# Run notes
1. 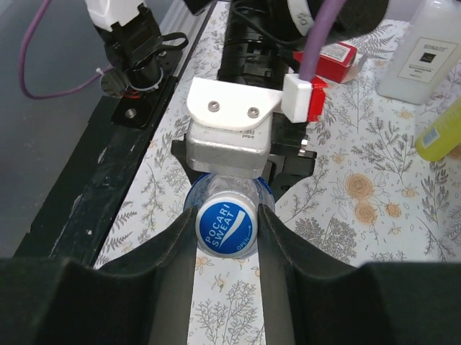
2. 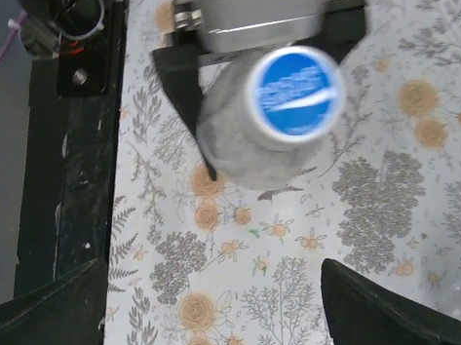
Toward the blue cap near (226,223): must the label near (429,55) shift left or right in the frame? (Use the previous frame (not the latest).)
Left
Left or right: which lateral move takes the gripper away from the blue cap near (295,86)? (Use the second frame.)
Left
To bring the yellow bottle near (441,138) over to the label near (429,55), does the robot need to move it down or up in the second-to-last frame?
Up
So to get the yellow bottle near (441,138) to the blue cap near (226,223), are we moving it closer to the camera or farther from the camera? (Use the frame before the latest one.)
Closer
